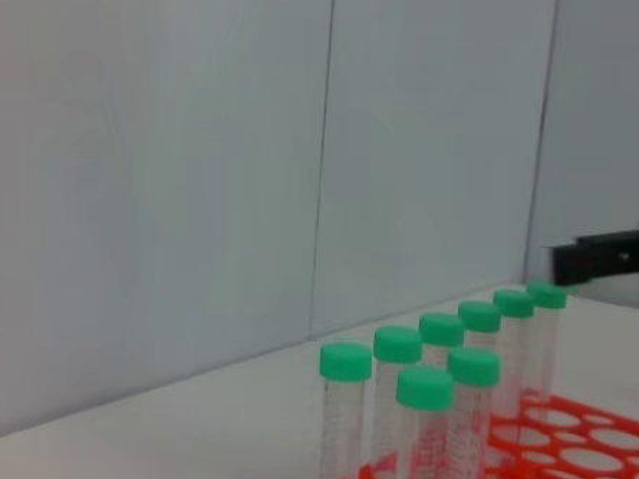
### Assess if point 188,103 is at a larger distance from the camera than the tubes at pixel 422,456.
yes

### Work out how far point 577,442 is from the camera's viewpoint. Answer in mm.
448 millimeters

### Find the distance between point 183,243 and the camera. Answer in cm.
60.3 centimeters

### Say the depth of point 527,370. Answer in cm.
47.8 centimeters

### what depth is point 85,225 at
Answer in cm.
53.9 centimeters

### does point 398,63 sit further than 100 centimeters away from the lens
no

